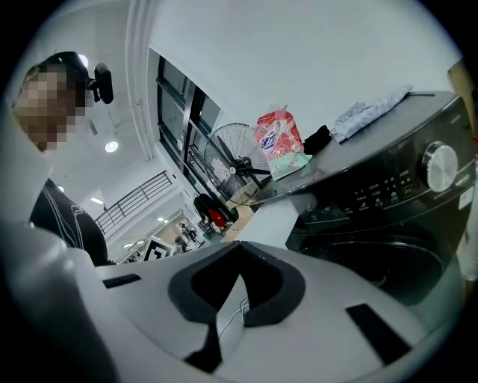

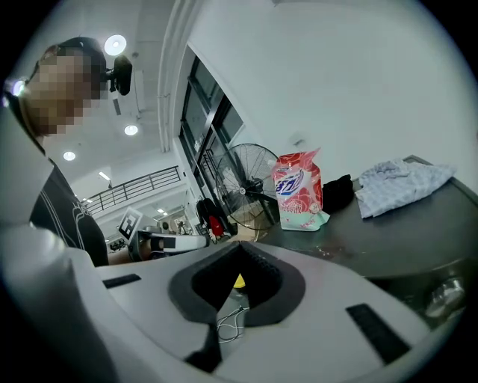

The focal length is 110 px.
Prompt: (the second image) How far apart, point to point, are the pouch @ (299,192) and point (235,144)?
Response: 188.9 centimetres

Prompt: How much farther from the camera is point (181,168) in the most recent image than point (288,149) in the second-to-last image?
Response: 434.7 centimetres

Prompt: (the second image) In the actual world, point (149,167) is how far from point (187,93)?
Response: 378.1 centimetres

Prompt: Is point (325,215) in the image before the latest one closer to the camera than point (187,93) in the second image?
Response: yes

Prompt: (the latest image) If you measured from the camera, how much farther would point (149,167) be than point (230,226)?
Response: 118.0 centimetres

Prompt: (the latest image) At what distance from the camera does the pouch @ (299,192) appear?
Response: 30.3 centimetres

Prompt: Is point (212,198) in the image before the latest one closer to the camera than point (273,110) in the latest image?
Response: no

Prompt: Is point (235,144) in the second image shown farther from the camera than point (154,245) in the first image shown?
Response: yes

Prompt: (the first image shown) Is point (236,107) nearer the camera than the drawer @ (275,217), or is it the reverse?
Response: the drawer @ (275,217)

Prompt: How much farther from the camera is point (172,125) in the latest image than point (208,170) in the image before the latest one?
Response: 97.2 centimetres

